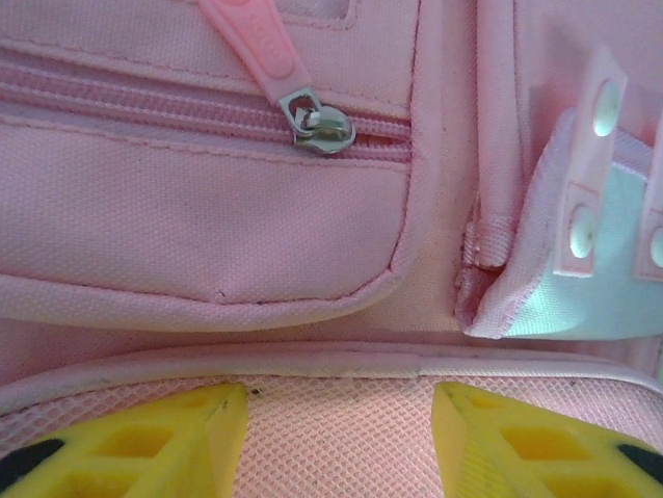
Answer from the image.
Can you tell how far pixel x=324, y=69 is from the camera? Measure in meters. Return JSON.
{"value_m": 0.09}
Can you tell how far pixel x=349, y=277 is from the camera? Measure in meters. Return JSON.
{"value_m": 0.09}
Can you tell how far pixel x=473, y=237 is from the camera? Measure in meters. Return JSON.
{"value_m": 0.10}
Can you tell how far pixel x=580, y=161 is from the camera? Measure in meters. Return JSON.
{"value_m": 0.10}
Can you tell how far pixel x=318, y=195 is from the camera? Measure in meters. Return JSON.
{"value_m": 0.09}
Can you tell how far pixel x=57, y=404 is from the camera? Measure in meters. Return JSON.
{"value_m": 0.07}
